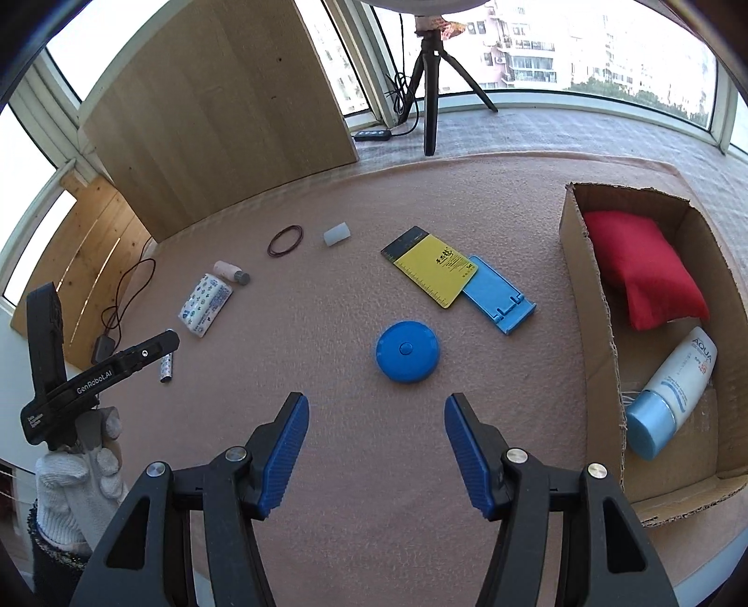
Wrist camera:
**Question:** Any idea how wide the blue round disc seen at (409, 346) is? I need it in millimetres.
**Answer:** 50

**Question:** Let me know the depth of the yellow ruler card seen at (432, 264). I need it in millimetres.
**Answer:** 261

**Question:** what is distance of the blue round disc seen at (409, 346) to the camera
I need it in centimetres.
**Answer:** 22

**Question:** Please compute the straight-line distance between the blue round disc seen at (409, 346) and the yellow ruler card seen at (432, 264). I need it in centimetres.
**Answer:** 9

